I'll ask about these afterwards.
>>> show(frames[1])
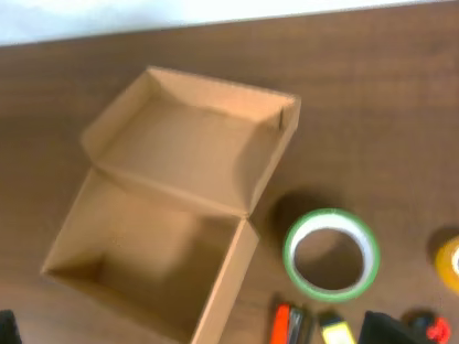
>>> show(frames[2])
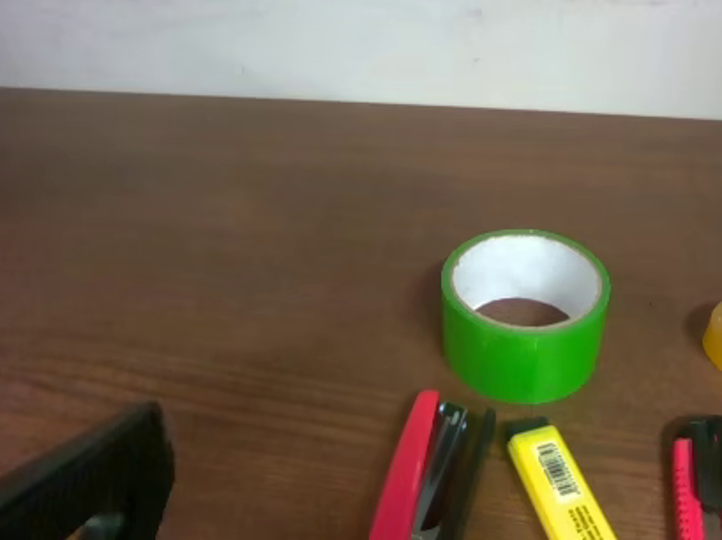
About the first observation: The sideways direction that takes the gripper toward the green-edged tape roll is right.
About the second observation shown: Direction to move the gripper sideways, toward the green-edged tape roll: right.
